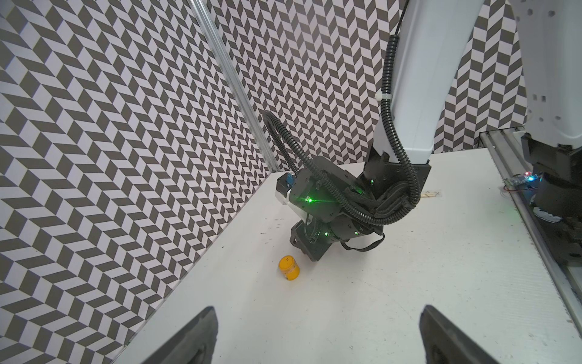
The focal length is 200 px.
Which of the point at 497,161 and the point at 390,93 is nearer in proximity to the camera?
the point at 390,93

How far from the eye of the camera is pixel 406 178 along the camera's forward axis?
24.3 cm

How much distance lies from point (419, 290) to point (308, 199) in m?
0.22

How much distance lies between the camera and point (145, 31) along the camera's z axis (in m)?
0.48

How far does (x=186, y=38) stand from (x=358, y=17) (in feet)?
1.53

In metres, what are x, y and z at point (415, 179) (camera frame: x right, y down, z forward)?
(0.120, -0.018, 0.232)

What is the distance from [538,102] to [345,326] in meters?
0.36

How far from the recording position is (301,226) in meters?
0.36

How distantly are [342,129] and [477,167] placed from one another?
37.4 cm

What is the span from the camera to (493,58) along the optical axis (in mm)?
456

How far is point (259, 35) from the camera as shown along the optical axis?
600 millimetres

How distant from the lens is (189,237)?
1.827ft

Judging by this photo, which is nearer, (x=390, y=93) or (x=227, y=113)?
(x=390, y=93)

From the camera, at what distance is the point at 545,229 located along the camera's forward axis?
0.31m

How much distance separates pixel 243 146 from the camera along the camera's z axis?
0.74 metres

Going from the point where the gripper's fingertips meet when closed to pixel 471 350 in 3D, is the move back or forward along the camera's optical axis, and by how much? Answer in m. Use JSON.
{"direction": "back", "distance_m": 0.036}

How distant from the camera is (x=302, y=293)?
0.38m

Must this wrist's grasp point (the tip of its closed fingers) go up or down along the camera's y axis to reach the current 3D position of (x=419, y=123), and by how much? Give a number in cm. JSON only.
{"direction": "up", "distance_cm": 12.5}

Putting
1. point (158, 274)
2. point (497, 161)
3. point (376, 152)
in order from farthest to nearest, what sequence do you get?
point (158, 274)
point (497, 161)
point (376, 152)

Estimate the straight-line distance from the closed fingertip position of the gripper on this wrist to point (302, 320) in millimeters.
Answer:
283

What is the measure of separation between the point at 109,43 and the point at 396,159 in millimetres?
603

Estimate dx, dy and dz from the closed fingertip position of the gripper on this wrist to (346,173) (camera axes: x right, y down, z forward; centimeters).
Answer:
(5.2, -7.9, 18.5)

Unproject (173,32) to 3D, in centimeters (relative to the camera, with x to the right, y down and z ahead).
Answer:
(-35.7, -40.3, 53.5)

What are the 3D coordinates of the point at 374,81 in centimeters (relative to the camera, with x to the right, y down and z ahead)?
(18.4, -30.0, 56.8)

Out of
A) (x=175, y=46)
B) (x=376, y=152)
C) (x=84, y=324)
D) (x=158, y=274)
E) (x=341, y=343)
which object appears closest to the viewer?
(x=376, y=152)

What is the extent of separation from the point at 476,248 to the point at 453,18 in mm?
309

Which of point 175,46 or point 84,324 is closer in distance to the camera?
point 84,324
